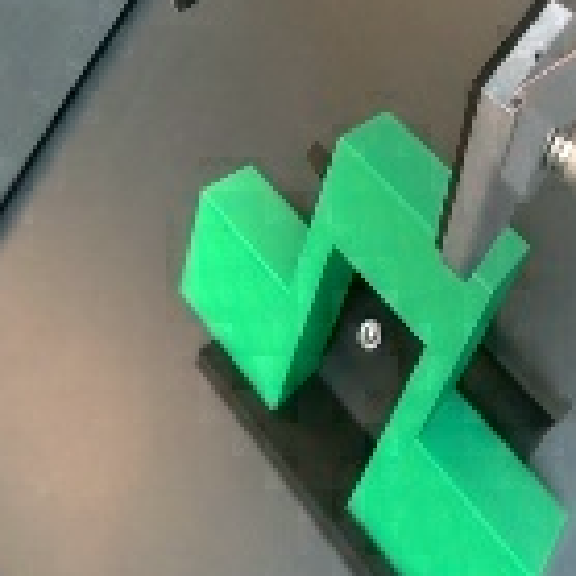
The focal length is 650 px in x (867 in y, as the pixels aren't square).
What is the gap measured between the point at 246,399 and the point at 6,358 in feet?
0.520

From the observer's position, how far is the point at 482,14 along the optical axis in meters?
0.295

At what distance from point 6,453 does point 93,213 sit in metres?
0.105

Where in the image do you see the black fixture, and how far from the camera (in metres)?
(300, 428), 0.272 metres

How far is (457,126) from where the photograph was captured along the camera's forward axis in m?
0.293

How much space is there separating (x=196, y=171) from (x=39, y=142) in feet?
0.333

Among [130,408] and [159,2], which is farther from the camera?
[159,2]

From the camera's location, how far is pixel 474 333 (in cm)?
20.6

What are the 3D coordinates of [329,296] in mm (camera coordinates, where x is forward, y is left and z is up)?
(252, -16, -2)

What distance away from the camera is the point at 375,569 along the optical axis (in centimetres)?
24.6

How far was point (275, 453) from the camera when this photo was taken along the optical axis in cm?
26.2

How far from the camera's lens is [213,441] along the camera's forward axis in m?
0.310

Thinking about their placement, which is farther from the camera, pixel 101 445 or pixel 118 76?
pixel 118 76

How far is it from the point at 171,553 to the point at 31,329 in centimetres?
12.0

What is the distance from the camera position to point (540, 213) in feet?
0.911

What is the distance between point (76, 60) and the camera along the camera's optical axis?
348 mm

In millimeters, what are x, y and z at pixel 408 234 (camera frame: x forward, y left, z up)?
(202, -38, 13)

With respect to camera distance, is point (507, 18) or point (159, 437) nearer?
point (507, 18)
